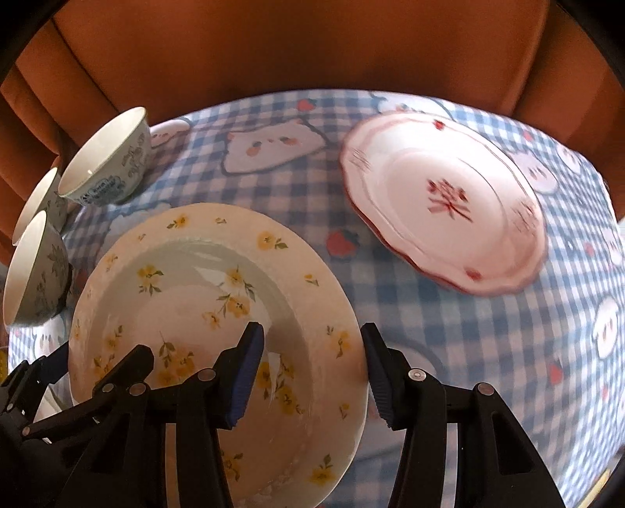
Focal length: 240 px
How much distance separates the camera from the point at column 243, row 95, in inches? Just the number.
9.8

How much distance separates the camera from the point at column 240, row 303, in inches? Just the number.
5.1

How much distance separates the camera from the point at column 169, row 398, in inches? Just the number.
2.4

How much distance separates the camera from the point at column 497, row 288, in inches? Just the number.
4.2

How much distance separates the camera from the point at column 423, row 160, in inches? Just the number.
7.0

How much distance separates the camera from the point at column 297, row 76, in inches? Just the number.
9.0

